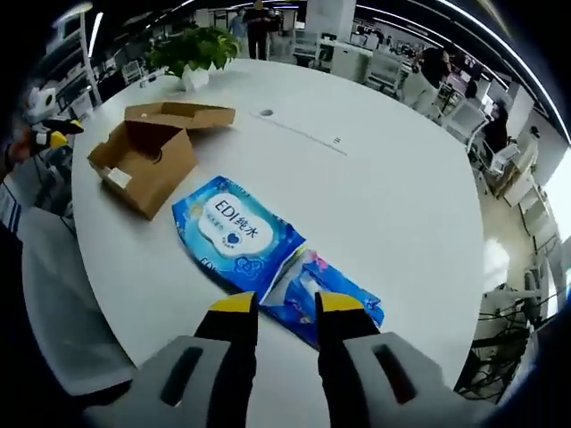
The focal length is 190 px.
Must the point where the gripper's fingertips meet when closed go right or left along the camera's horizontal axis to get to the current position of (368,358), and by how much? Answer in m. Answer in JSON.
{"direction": "right", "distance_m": 0.018}

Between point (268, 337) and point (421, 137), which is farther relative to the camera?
point (421, 137)

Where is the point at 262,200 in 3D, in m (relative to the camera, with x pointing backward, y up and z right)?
(-0.308, 0.017, -0.039)

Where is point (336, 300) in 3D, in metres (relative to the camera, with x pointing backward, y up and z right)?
(-0.094, -0.050, 0.028)

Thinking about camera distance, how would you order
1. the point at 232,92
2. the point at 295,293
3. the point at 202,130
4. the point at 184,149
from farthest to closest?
the point at 232,92 → the point at 202,130 → the point at 184,149 → the point at 295,293

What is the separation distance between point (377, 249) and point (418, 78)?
251.5cm

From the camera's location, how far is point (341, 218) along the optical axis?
296mm

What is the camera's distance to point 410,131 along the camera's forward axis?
1.609 ft

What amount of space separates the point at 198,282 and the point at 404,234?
13.38 inches

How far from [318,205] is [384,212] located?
12.2 centimetres

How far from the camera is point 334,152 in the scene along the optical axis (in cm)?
38.4

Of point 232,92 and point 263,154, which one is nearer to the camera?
point 263,154

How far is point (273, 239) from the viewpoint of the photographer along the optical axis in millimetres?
228

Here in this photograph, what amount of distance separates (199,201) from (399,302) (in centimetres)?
33.3

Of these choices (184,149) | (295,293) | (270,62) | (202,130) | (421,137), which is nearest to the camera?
(295,293)

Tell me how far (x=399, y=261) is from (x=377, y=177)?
0.178 meters

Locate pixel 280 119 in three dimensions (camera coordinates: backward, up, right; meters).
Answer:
(-0.448, 0.235, -0.015)

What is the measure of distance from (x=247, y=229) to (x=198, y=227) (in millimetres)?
69

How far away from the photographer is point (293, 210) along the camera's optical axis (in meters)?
0.299

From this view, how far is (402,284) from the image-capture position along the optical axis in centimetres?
23.5

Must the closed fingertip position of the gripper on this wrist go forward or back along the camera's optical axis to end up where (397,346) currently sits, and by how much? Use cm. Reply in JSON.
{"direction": "back", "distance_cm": 7.9}

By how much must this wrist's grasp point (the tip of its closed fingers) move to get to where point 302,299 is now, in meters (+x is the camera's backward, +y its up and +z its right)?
(-0.049, -0.035, 0.006)

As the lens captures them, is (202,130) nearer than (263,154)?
No

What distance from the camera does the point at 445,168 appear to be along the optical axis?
406 millimetres

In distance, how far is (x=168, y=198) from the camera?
301mm

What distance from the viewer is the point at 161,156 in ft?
0.822

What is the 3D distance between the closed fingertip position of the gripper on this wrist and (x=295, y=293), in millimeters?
64
